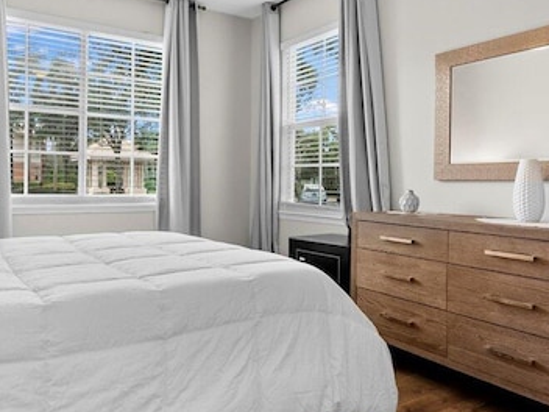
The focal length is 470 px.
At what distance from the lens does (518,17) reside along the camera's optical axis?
273 cm

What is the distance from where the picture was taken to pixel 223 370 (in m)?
1.42

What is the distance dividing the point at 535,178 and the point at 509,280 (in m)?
0.54

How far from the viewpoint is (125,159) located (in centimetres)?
403

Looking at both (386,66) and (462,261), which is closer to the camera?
(462,261)

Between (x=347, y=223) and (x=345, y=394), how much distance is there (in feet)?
6.55

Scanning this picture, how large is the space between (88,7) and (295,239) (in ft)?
8.43

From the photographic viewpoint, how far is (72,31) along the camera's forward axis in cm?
365

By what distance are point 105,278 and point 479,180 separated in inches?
88.9

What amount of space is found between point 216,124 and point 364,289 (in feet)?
7.60

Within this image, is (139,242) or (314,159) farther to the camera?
(314,159)

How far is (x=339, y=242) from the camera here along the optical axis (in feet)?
11.0

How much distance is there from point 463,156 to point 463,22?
804 mm

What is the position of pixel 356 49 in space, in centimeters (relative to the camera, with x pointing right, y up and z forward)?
(56, 112, 341)

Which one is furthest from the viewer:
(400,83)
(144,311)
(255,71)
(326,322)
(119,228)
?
(255,71)

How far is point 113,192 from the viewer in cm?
396

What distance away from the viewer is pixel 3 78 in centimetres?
318

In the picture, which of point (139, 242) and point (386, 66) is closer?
point (139, 242)

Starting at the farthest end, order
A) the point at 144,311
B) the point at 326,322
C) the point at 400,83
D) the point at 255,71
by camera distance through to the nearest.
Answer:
the point at 255,71 → the point at 400,83 → the point at 326,322 → the point at 144,311

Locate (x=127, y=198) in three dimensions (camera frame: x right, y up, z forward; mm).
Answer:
(-1318, 63, 4012)

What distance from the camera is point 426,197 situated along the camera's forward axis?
3199 mm

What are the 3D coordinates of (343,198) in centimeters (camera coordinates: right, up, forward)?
(49, 6, 359)

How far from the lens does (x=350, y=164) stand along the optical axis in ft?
11.4
